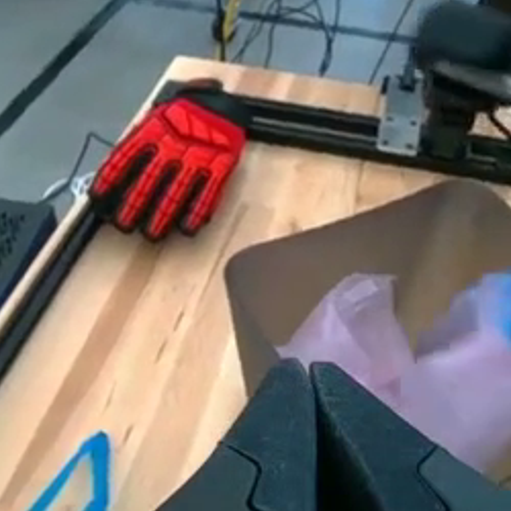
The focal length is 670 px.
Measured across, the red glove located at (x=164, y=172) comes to one hundred twenty-two millimetres.
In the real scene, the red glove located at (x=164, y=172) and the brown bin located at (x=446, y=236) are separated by three hundred eighty-seven millimetres, point to point.
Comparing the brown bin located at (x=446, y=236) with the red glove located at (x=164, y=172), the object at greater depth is the red glove.
